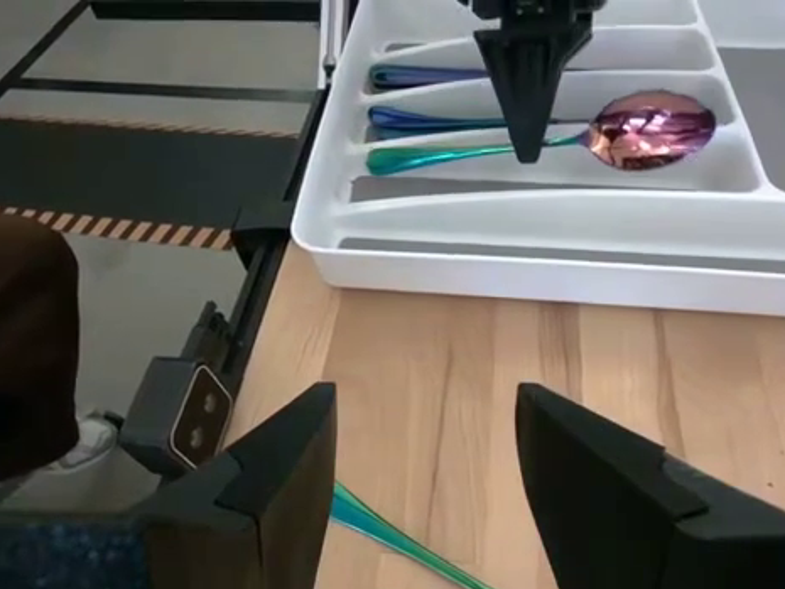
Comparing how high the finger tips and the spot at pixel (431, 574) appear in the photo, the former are higher.
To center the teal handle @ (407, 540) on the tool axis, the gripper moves 0.2 inches to the right and 5.2 inches down.
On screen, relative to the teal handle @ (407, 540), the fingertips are higher.
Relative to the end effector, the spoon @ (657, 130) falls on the right.
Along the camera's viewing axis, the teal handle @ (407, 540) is 9.8 inches out.
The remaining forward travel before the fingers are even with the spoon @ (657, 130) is 9.8 inches.
